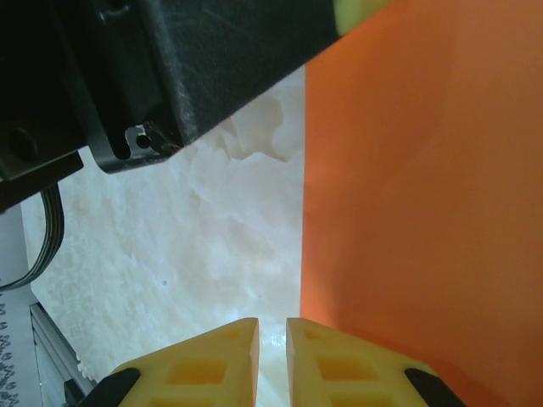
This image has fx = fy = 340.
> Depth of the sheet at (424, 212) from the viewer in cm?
approx. 10.0 cm
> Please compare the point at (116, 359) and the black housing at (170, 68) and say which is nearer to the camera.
the black housing at (170, 68)
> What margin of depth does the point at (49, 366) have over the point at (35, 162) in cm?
approx. 44.7 cm
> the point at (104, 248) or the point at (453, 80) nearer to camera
the point at (453, 80)
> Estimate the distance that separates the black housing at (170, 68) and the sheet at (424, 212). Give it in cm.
approx. 8.1 cm
